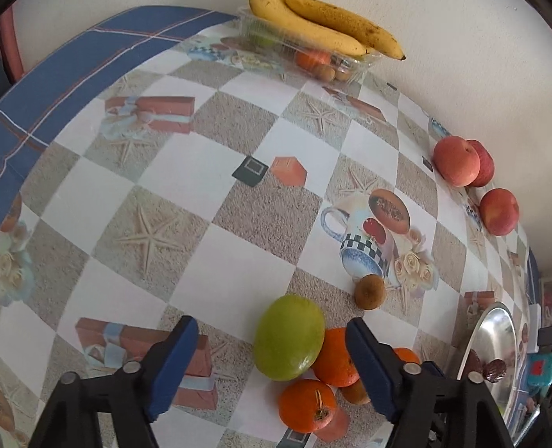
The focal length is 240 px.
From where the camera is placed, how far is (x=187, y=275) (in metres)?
0.14

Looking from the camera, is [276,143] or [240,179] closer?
[240,179]

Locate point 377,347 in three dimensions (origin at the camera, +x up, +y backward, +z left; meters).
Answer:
(-0.048, -0.081, -0.042)

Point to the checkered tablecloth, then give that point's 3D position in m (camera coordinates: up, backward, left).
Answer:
[195, 222], at (0.002, -0.157, 0.054)

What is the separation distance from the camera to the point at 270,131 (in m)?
0.20

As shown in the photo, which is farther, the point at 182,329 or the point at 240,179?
the point at 240,179

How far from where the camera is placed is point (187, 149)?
6.89 inches

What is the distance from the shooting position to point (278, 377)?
0.11 m

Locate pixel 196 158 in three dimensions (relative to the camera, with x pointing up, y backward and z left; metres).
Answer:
(0.052, -0.174, 0.060)

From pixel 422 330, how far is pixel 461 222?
0.16m

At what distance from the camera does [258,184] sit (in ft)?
0.59

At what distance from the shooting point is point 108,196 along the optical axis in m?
0.14

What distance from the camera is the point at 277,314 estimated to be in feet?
0.40

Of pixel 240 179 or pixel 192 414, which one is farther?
pixel 240 179

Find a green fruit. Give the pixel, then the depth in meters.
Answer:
(290,338), 0.113 meters

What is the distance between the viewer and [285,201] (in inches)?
7.15

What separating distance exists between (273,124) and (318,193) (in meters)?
0.08

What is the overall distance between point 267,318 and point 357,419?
0.397 feet

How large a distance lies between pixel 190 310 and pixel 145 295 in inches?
1.20
